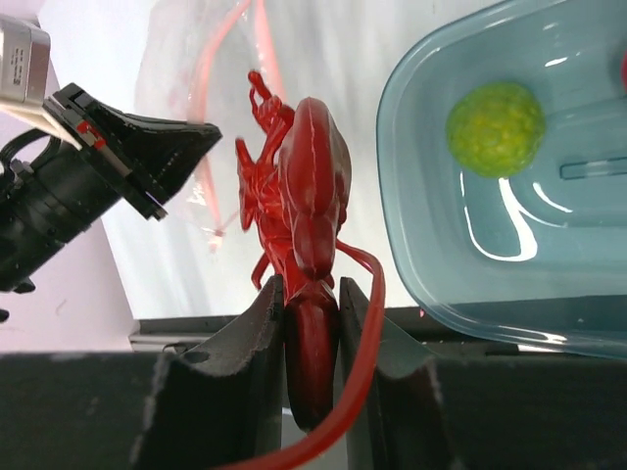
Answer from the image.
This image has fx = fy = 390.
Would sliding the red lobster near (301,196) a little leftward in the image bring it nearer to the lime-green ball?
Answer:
no
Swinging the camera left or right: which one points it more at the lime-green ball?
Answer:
right
